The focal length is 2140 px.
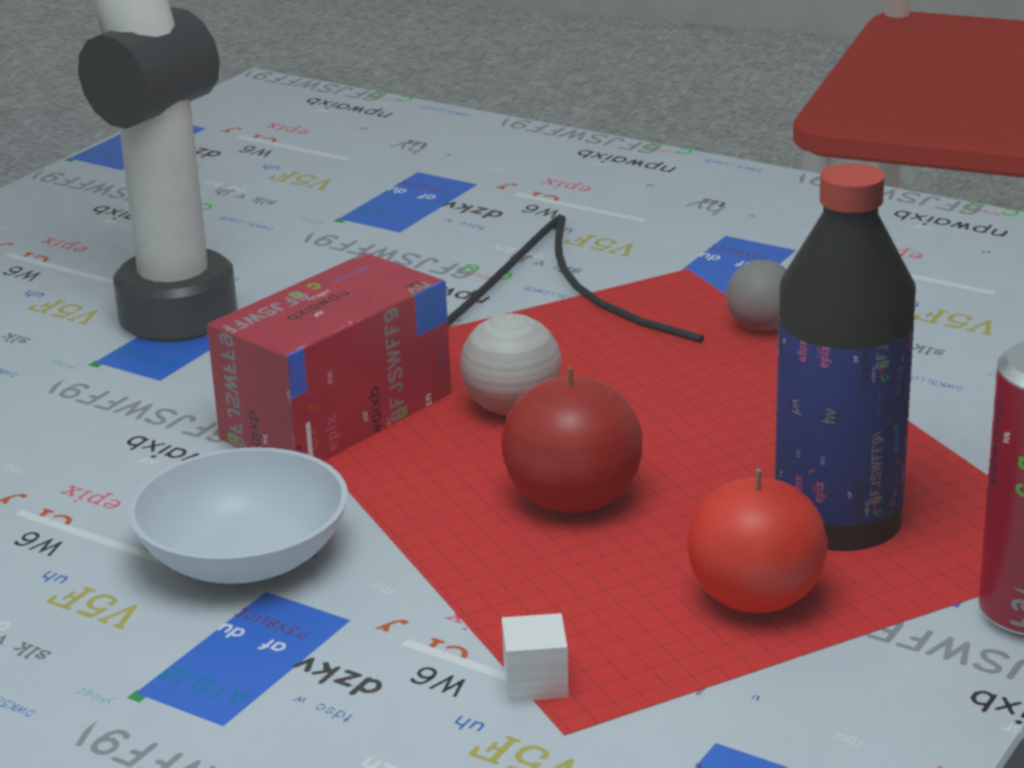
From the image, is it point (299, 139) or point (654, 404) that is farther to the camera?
point (299, 139)

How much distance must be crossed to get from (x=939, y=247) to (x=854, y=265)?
15.92 inches

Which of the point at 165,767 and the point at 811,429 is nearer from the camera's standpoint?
the point at 165,767

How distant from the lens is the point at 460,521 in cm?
110.1

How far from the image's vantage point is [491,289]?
4.443 feet

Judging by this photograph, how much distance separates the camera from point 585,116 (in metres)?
3.554

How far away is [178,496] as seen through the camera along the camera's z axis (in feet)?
3.601

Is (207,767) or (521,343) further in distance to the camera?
(521,343)

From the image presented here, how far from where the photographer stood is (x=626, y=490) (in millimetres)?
1123

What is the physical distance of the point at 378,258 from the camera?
1.223m

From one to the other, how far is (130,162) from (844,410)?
0.477 meters

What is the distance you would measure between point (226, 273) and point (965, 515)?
481 millimetres

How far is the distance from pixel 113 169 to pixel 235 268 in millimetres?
215

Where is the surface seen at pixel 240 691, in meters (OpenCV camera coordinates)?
(-0.124, 0.140, 0.975)

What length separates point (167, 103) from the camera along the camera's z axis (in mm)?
1241

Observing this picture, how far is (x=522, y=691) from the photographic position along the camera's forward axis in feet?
3.144

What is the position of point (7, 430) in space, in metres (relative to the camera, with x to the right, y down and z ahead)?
(-0.285, 0.026, 1.208)

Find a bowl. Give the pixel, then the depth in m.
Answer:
(239,513), 1.105 m
